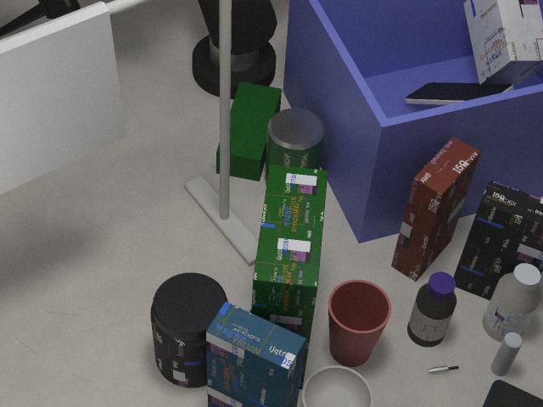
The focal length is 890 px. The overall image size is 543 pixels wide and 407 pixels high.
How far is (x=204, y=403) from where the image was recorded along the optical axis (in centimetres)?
102.2

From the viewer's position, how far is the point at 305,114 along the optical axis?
1.17m

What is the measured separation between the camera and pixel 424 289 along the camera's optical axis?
103.1 centimetres

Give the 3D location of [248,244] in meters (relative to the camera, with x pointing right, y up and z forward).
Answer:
(-0.030, -0.053, 1.152)

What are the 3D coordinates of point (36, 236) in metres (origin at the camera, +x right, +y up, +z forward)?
(-0.309, -0.043, 1.161)

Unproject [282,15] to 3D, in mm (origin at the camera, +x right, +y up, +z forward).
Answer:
(19, 309, 1465)

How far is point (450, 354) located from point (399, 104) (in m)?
0.42

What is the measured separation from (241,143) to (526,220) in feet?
1.33

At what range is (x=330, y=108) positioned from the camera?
116.0cm

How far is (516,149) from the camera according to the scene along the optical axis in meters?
1.13

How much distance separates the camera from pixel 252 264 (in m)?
1.14

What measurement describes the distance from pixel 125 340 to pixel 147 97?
0.42m

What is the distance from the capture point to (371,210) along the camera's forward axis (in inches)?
44.36

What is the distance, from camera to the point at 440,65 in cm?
139.8

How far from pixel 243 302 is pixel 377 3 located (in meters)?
0.47

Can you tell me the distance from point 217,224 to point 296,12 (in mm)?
305

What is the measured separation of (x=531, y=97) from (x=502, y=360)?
0.31 meters

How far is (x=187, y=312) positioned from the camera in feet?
3.14
